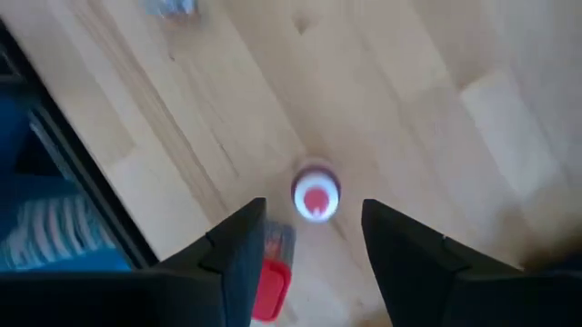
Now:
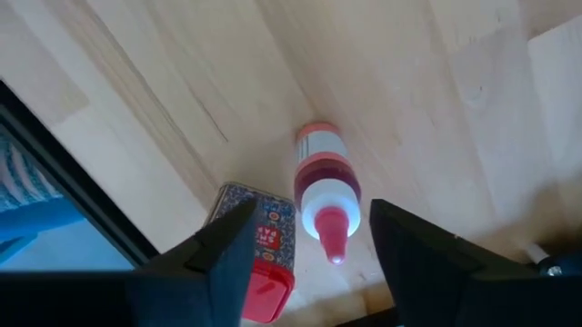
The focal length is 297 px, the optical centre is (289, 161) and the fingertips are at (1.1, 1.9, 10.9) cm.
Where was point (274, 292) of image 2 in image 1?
[274, 283]
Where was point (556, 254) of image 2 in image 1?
[533, 270]
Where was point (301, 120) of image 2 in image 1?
[297, 156]
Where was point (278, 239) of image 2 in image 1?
[279, 247]
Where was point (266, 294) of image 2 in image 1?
[268, 285]
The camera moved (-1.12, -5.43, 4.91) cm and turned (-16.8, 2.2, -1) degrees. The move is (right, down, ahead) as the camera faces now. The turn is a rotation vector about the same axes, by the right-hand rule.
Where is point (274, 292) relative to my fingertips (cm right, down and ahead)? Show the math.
Match in image 1: (274, 283)
Lens distortion: small
Corrected for the turn = (274, 283) rotated by (16.8, -2.2, 1) degrees = (263, 190)
Shift in y = 190 - 292 = -102 px
Pixels from centre = 190 - 161 = 29 px
Depth = (focal length * move down - pixels from centre * move ahead) / shift = (297 * (-5.43) - 29 * 4.91) / (-102) = (-1612.71 - 142.39) / (-102) = -1755.1 / (-102) = 17.2 cm
Right of the camera = (x - centre x) * depth / focal length = (274 - 289) * 17.2 / 297 = -0.9 cm
Down from the camera = (y - centre y) * depth / focal length = (292 - 161) * 17.2 / 297 = 7.6 cm
From the fingertips = (right, down, depth) - fingertips = (-0.9, 7.6, 17.2) - (1.1, 1.9, 10.9) = (-2.0, 5.7, 6.3) cm
Between the fingers? no
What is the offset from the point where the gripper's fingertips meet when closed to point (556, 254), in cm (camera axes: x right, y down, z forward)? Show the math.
Match in image 1: (533, 270)
Lens distortion: small
Corrected for the turn = (533, 270) rotated by (16.8, -2.2, 1) degrees = (500, 180)
Shift in y = 180 - 254 = -74 px
Pixels from centre = 180 - 161 = 19 px
Depth = (focal length * move down - pixels from centre * move ahead) / shift = (297 * (-5.43) - 19 * 4.91) / (-74) = (-1612.71 - 93.29) / (-74) = -1706 / (-74) = 23.1 cm
Right of the camera: about 21.1 cm
Down from the camera: about 7.3 cm
From the fingertips = (right, down, depth) - fingertips = (21.1, 7.3, 23.1) - (1.1, 1.9, 10.9) = (20.0, 5.4, 12.2) cm
Between the fingers? no
